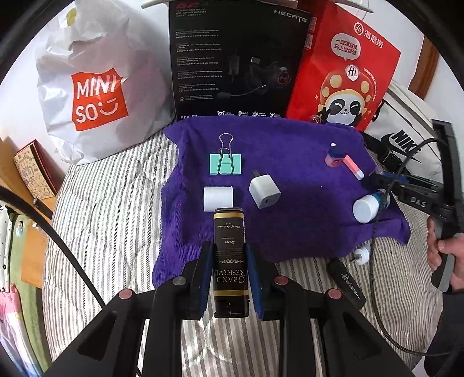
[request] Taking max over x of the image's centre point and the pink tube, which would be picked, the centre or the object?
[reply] The object.
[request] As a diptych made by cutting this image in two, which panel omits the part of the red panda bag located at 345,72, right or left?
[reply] Left.
